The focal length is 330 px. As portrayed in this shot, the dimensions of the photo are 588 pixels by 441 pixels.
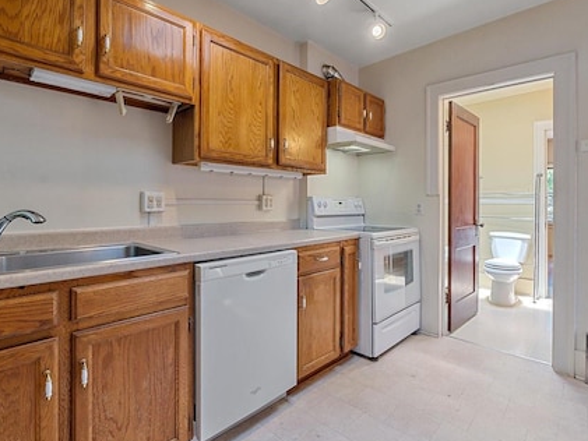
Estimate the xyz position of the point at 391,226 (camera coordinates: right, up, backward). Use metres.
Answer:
(0.90, -0.05, -2.93)

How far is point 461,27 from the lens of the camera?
241 centimetres

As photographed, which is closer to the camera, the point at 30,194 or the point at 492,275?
the point at 30,194

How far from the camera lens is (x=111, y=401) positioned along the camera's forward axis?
1.23 metres

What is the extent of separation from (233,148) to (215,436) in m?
1.49

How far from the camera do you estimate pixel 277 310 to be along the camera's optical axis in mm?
1729

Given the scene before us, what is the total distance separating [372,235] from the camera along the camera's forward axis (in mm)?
2272

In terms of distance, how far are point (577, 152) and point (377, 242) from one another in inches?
53.9

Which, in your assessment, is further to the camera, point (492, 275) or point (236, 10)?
point (492, 275)

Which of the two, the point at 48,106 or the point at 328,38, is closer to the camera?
the point at 48,106

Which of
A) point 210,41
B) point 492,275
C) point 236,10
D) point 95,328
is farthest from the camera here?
point 492,275

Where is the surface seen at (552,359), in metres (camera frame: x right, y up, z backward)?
(1.73, -0.93, -2.14)

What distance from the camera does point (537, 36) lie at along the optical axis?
6.99ft

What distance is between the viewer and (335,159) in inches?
115

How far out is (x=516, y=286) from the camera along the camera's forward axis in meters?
3.82

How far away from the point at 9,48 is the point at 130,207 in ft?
2.74

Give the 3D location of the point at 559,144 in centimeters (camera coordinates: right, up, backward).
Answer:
(175, 50, -206)

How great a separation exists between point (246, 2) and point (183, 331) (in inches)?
81.7

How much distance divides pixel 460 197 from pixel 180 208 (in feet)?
7.68

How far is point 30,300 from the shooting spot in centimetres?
105

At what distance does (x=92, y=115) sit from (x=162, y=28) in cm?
56

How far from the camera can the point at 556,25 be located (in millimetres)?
2050

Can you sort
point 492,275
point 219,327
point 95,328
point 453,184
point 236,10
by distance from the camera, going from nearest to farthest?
point 95,328, point 219,327, point 236,10, point 453,184, point 492,275
